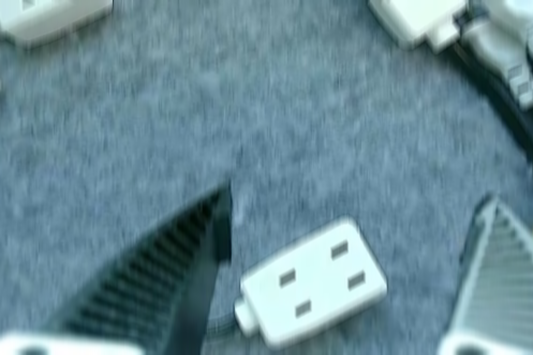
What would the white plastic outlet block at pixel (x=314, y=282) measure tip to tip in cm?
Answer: About 5.4 centimetres
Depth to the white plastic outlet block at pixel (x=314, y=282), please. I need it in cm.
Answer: About 17.2 centimetres
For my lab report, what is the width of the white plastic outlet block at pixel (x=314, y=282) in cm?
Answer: About 2.9 centimetres
